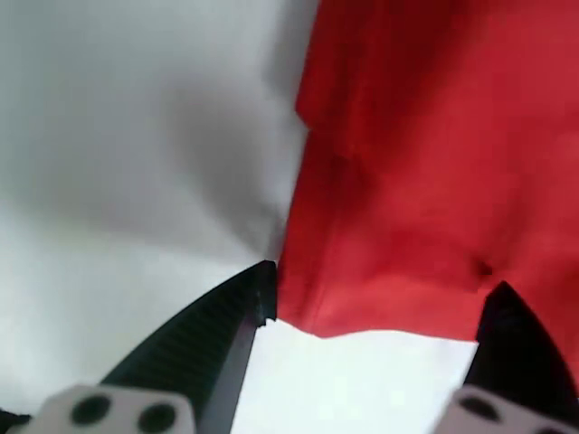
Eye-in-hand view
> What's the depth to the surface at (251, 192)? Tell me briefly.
It's about 11.9 cm away.
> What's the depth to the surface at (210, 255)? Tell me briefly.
It's about 13.0 cm away.
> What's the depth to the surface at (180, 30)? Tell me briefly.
It's about 10.1 cm away.
